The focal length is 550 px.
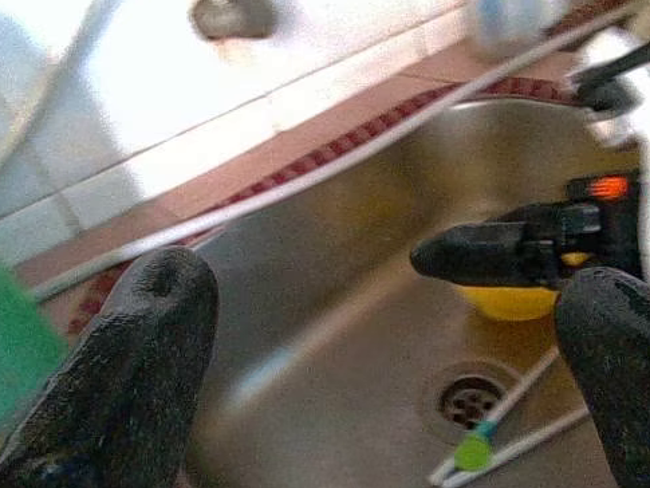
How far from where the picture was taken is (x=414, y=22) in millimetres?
572

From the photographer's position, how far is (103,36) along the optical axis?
399 mm

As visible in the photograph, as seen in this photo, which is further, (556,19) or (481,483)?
(556,19)

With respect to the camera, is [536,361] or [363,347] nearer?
[536,361]

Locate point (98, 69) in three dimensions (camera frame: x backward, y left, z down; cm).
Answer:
(-40.4, 16.5, -12.8)

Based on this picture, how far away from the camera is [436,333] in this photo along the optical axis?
459 mm

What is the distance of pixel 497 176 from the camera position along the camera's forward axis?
1.693 ft

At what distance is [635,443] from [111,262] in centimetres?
35.3

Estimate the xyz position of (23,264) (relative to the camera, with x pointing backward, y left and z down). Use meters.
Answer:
(-0.408, 0.222, 0.016)

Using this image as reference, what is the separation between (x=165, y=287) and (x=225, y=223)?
0.323 m

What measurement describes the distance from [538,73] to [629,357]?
0.476 m

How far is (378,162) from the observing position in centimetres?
46.5

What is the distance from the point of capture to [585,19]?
570 millimetres

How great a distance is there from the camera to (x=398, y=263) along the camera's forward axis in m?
0.514

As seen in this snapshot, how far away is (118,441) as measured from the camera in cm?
6.3

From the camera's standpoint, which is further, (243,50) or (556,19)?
(556,19)

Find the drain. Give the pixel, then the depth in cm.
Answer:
(468, 401), 40.1 cm

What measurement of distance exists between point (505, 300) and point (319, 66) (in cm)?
27.7
